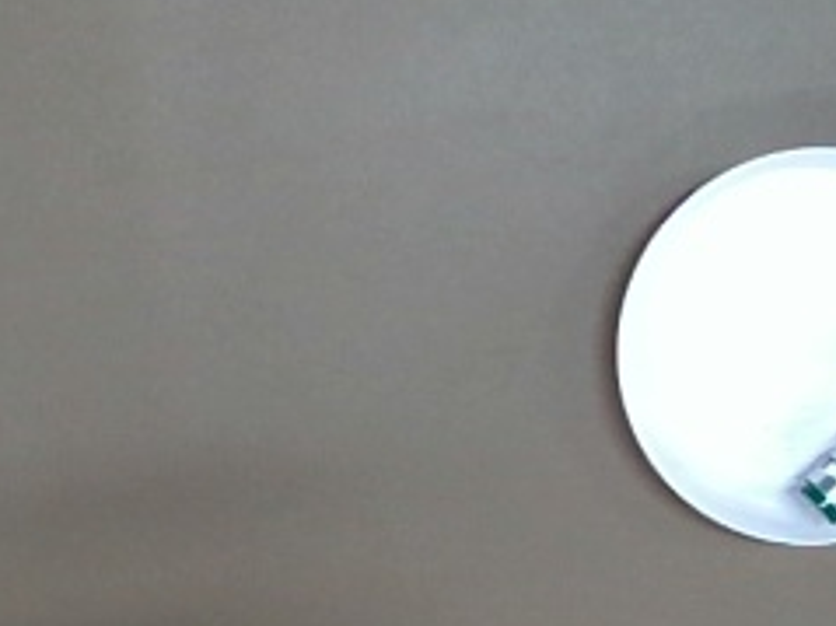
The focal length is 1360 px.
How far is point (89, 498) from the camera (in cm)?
65.3
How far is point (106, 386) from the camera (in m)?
0.648
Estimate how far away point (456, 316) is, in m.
0.644
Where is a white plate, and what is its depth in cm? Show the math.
Position in the image: (820, 278)
Endpoints: (815, 148), (815, 543)
Size in pixels = 543 - 148 = 395 px
True size ≈ 18.5 cm
Distance = focal length × true size / size in pixels = 1360 × 18.5 / 395 = 63.7 cm
